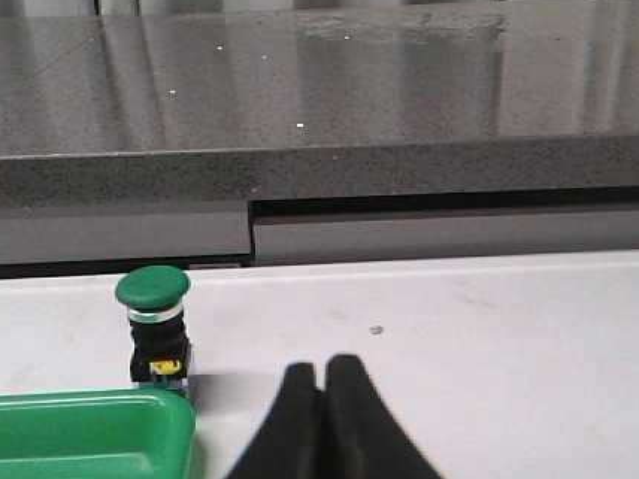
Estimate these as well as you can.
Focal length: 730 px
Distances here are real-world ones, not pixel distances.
Straight-line distance, the spot at pixel <575, 194> to the spot at pixel <415, 105>: 14.3 cm.
The camera is separated from the spot at pixel <102, 21> by 102.5 cm.
A string stretched from the spot at pixel <224, 440> to the spot at pixel <102, 21> would measure 79.9 cm.
The camera sees the spot at pixel <418, 157> at a depth of 51.3 cm.
The spot at pixel <224, 440> sits 39.0 cm from the camera.
